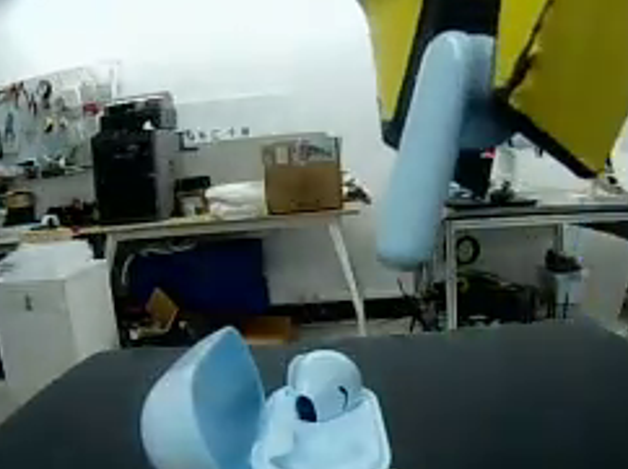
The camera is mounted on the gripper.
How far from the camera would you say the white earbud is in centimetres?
11 cm

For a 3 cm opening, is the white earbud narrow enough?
yes

